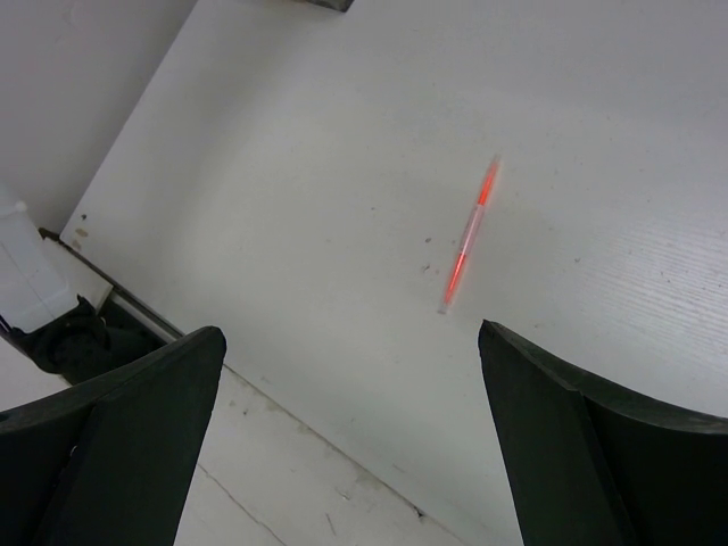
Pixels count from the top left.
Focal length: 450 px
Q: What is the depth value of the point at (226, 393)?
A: 18.1 in
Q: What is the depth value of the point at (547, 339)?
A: 14.0 in
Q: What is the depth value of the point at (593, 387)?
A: 3.5 in
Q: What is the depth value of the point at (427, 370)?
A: 15.3 in
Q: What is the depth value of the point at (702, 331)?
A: 12.5 in
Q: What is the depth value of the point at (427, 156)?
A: 17.6 in
